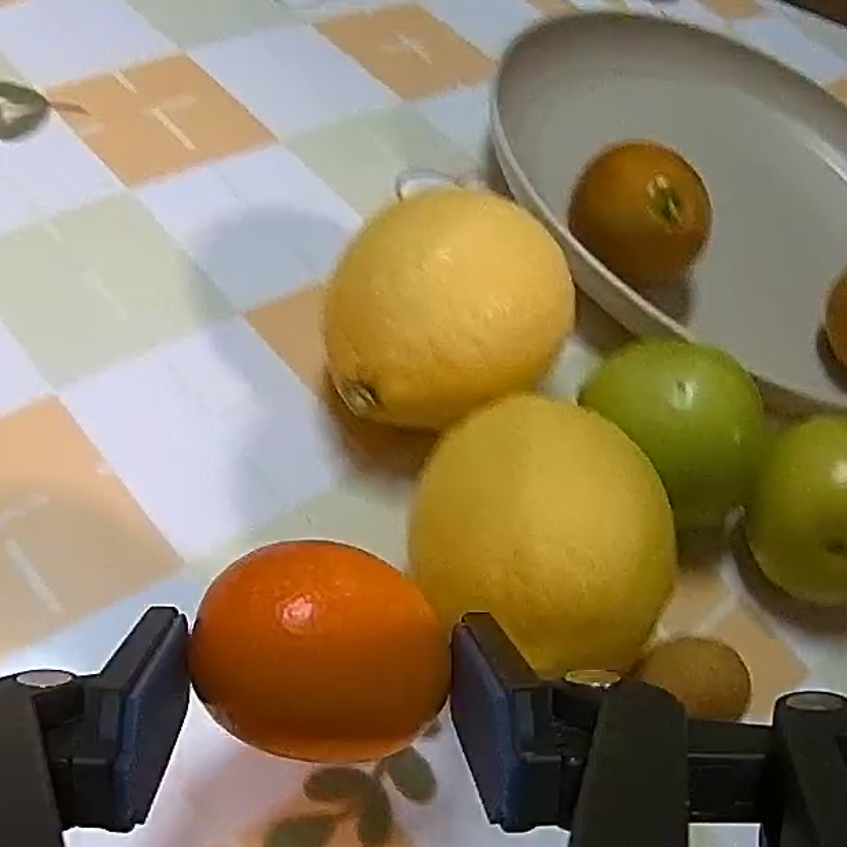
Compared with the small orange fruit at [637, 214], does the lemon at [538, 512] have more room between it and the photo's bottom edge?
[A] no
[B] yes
A
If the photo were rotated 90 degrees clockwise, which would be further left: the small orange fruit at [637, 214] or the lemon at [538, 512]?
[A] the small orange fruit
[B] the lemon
B
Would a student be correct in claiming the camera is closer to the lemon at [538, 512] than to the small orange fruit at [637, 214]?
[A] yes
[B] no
A
